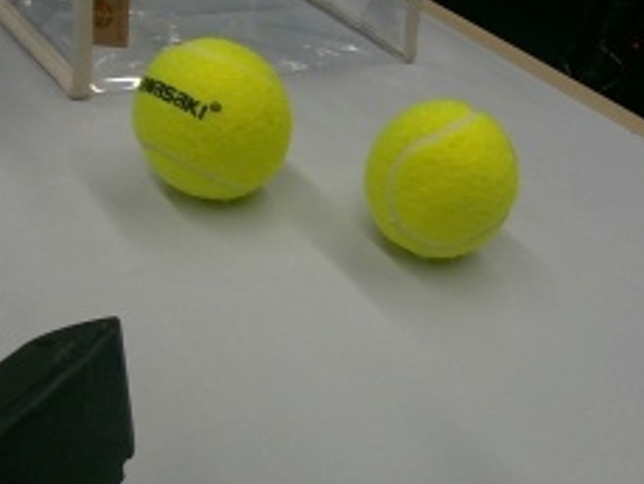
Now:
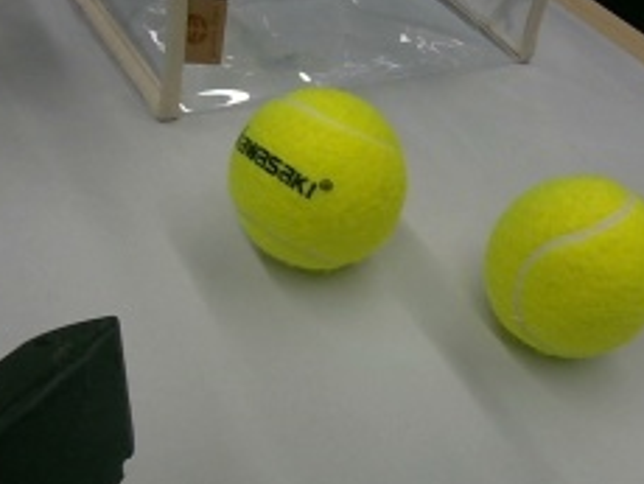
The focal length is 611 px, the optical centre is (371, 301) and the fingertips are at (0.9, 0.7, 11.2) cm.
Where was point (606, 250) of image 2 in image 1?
[454, 146]
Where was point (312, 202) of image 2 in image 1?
[204, 122]
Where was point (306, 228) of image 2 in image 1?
[201, 147]
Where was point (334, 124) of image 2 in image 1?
[221, 59]
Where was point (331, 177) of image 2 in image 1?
[220, 100]
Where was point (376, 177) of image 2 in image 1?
[260, 102]
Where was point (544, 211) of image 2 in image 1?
[404, 123]
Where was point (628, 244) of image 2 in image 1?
[473, 141]
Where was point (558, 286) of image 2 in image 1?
[419, 180]
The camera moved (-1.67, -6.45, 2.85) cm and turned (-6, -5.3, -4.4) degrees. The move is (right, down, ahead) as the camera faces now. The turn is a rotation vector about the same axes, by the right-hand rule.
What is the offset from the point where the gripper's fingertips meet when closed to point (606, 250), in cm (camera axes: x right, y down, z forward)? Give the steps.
Match in image 1: (454, 146)
Lens distortion: small
Corrected for the turn = (454, 146) rotated by (6, 5.3, 4.4) degrees = (531, 82)
Disparity in y = 82 - 250 = -168 px
Pixels from centre = 82 - 301 = -219 px
Depth = (focal length · move down - pixels from centre · move ahead) / disparity = (611 · (-6.45) - (-219) · 2.85) / (-168) = (-3940.95 - (-624.15)) / (-168) = -3316.8 / (-168) = 19.7 cm
Right of the camera = (x - centre x) · depth / focal length = (606 - 371) · 19.7 / 611 = 7.6 cm
Down from the camera = (y - centre y) · depth / focal length = (250 - 301) · 19.7 / 611 = -1.6 cm
Offset = (right, down, depth) - fingertips = (7.6, -1.6, 19.7) - (0.9, 0.7, 11.2) = (6.7, -2.3, 8.5) cm
Would the fingertips close on that exact spot? no
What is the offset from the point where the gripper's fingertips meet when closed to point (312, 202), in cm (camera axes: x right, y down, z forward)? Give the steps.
Match in image 1: (204, 122)
Lens distortion: small
Corrected for the turn = (204, 122) rotated by (6, 5.3, 4.4) degrees = (275, 44)
Disparity in y = 44 - 202 = -158 px
Pixels from centre = 44 - 301 = -257 px
Depth = (focal length · move down - pixels from centre · move ahead) / disparity = (611 · (-6.45) - (-257) · 2.85) / (-158) = (-3940.95 - (-732.45)) / (-158) = -3208.5 / (-158) = 20.3 cm
Right of the camera = (x - centre x) · depth / focal length = (312 - 371) · 20.3 / 611 = -2.0 cm
Down from the camera = (y - centre y) · depth / focal length = (202 - 301) · 20.3 / 611 = -3.3 cm
Offset = (right, down, depth) - fingertips = (-2.0, -3.3, 20.3) - (0.9, 0.7, 11.2) = (-2.9, -4.0, 9.1) cm
Would the fingertips close on that exact spot? no
